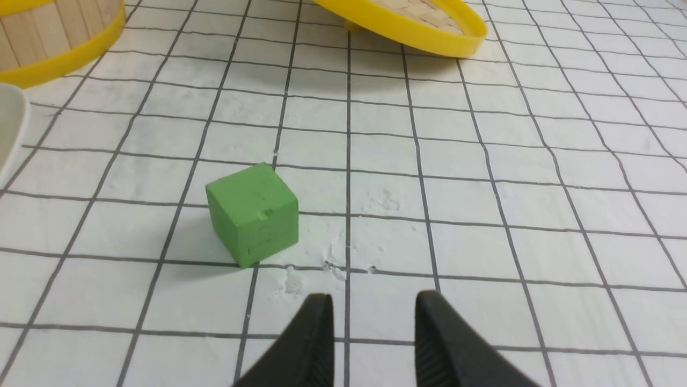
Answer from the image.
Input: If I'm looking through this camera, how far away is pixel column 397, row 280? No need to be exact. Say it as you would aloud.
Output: twenty-six centimetres
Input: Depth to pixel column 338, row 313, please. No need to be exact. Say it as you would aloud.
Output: twenty-four centimetres
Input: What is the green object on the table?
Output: It is a small green cube, like a block.
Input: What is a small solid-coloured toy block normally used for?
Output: It is normally used for stacking and building in play.
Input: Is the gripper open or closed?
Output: It is open.
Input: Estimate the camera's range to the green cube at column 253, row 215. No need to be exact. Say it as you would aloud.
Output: twenty-three centimetres
